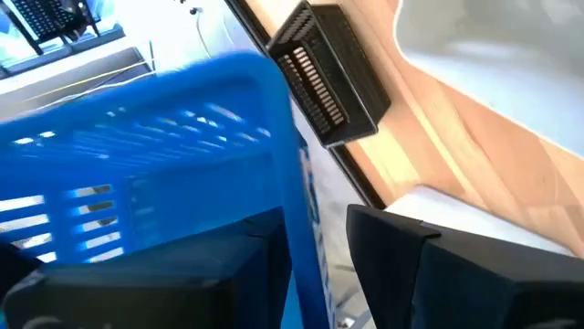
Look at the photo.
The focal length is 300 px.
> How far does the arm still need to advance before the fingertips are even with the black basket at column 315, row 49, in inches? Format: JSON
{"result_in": 13}
